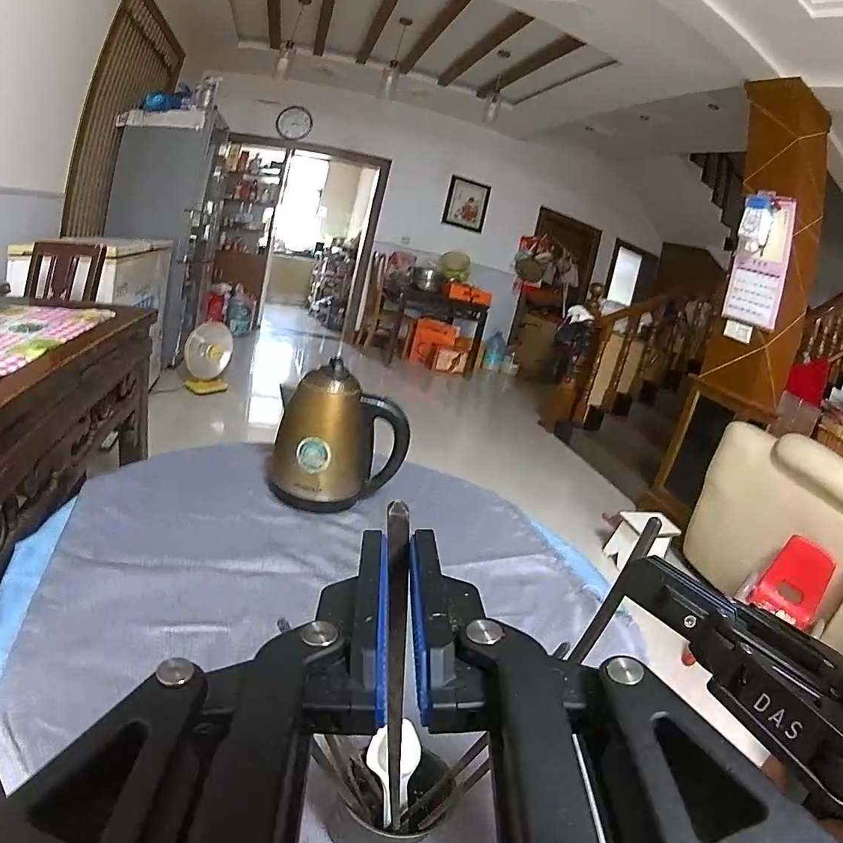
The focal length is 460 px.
[request] How far into the scene is the grey cloth, counting from the camera in millimeters?
[reply] 503 millimetres
[request] Find the distance between the brass kettle and the camera. Answer in millimeters.
[reply] 683 millimetres
[request] How far is it from the grey cloth @ column 166, row 571 over to the brass kettle @ column 328, row 443 in millimeters?
[reply] 302 millimetres
[request] I'm curious how wide the brass kettle is. Answer in millimeters.
[reply] 209 millimetres
